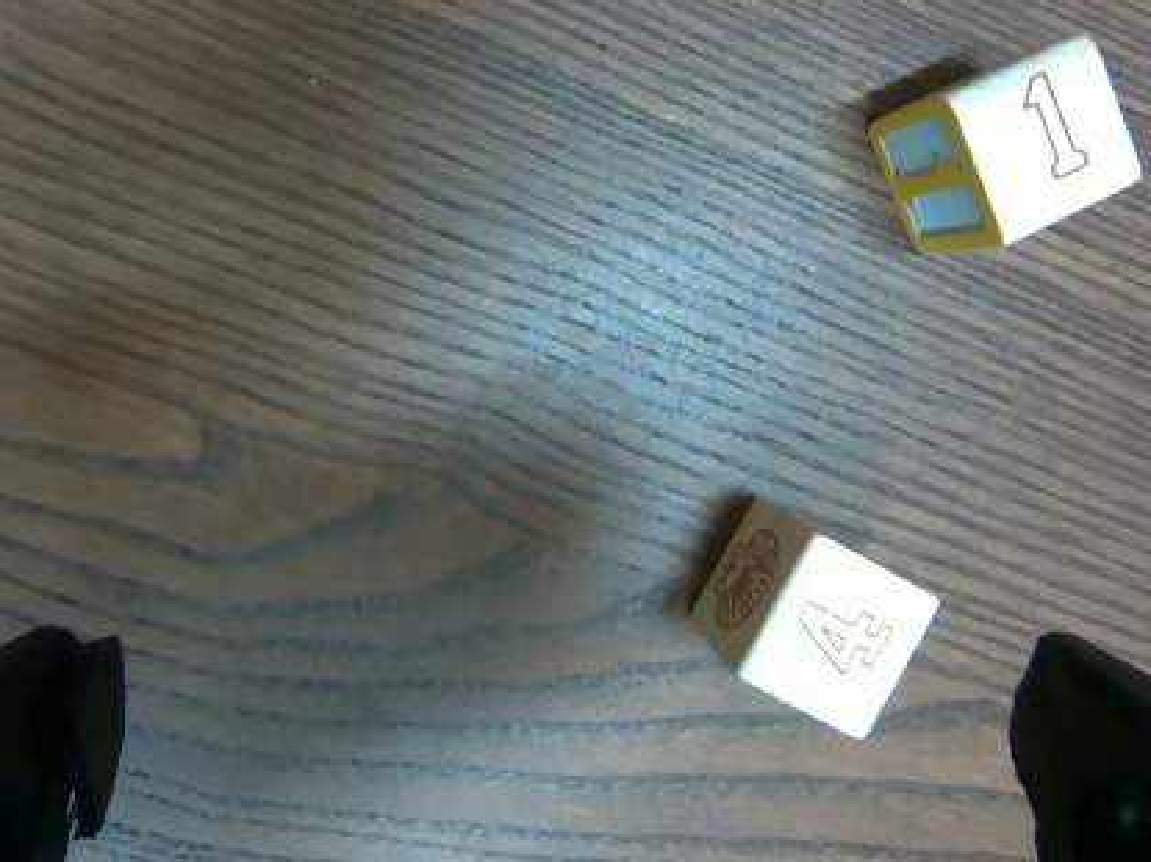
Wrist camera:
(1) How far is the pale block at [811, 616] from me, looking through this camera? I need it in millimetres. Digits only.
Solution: 162
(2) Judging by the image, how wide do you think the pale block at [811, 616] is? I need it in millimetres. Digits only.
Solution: 38
